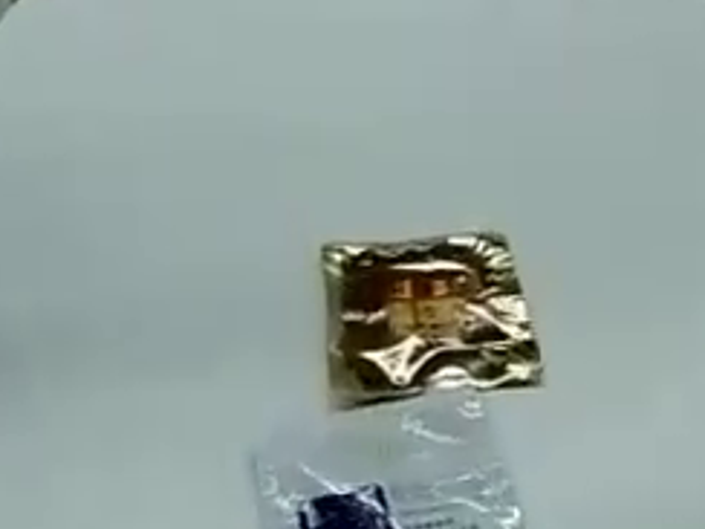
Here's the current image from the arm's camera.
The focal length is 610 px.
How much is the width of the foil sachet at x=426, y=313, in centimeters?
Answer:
around 6.4 centimeters
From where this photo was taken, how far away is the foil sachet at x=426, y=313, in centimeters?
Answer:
around 19.5 centimeters
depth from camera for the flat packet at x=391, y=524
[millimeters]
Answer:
around 149 millimeters
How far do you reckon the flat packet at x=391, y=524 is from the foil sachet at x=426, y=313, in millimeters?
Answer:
around 71 millimeters
